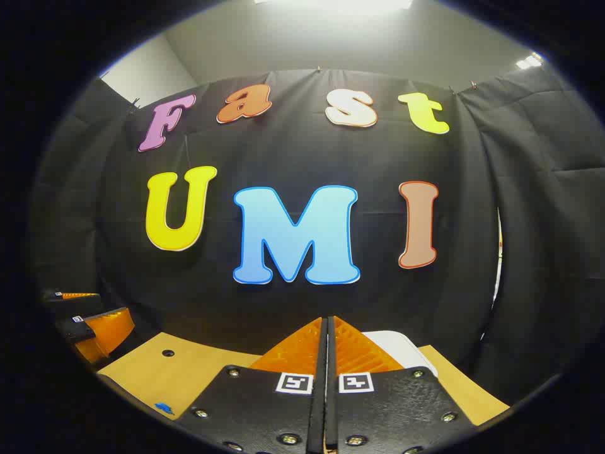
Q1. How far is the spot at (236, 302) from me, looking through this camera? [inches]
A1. 22.4 in or so.

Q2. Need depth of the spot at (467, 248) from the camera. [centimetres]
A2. 52.8 cm from the camera.

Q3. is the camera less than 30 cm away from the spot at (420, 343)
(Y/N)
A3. N

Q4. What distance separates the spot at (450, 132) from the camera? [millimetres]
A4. Somewhere near 563 mm.

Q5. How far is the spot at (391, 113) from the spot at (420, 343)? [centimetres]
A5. Estimated: 102.9 cm.

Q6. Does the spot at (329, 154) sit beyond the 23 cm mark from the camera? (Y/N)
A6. Y

